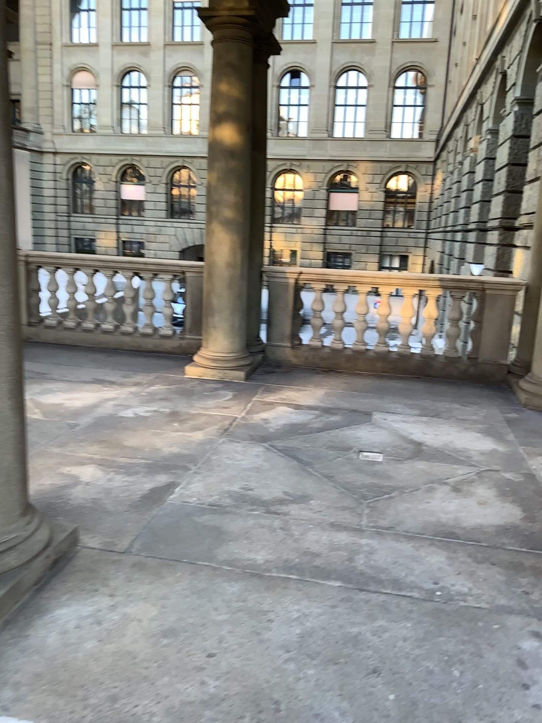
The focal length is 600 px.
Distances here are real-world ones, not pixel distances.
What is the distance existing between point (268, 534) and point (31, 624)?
1.07 meters

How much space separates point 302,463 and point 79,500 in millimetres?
1311

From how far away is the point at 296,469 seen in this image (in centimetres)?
354

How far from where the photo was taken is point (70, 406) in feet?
14.6

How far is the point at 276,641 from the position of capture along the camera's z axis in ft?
6.70

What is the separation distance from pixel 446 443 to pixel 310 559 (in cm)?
183

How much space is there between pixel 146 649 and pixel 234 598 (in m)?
0.40

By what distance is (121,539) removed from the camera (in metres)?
2.64

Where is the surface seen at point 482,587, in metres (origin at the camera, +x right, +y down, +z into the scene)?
(0.85, 0.94, 2.40)

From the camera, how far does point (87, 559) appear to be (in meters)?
2.48

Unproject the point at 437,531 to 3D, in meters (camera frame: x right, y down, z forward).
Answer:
(0.79, 0.84, 2.84)

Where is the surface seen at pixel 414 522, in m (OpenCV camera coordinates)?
(0.71, 0.82, 2.92)

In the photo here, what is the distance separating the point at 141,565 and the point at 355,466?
1569 mm

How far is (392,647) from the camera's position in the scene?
6.65 feet

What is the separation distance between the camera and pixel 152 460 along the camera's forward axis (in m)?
3.56

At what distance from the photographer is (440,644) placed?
205 centimetres

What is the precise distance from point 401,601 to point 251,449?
1.69 meters

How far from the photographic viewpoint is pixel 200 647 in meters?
2.00
